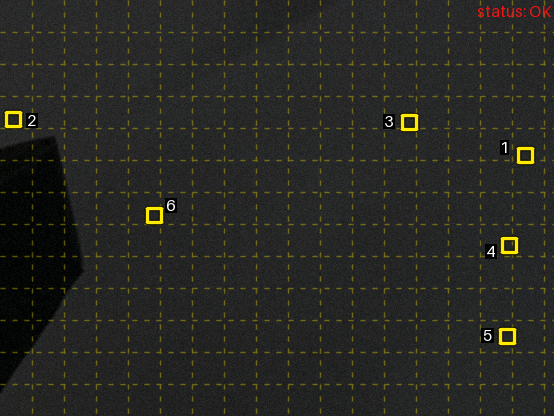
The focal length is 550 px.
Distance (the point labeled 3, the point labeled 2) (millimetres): 153
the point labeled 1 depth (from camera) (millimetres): 205
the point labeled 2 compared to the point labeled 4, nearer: point labeled 4
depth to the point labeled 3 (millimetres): 213
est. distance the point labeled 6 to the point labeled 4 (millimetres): 124
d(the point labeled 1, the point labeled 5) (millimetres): 74
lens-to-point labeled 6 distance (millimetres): 194
